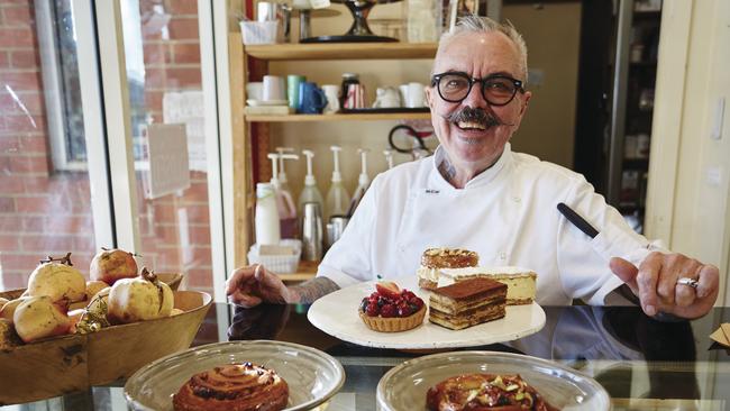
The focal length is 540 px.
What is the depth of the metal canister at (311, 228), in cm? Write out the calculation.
Edge pixels: (312, 202), (312, 261)
Actual span ≈ 24.5 cm
Apparent span = 261 - 202 = 59 px
Distance = focal length * actual span / apparent span = 540 * 24.5 / 59 = 224.2 cm
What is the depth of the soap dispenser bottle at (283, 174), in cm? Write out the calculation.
Edge pixels: (287, 147), (291, 192)
Actual span ≈ 19.0 cm
Apparent span = sqrt((291 - 287)^2 + (192 - 147)^2) = 45 px
Distance = focal length * actual span / apparent span = 540 * 19.0 / 45 = 228.0 cm
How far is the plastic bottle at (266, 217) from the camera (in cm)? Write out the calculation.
Edge pixels: (265, 182), (268, 245)
Actual span ≈ 24.5 cm
Apparent span = sqrt((268 - 265)^2 + (245 - 182)^2) = 63 px
Distance = focal length * actual span / apparent span = 540 * 24.5 / 63 = 210.0 cm
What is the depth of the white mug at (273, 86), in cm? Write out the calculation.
Edge pixels: (274, 75), (274, 101)
Actual span ≈ 10.0 cm
Apparent span = 101 - 75 = 26 px
Distance = focal length * actual span / apparent span = 540 * 10.0 / 26 = 207.7 cm
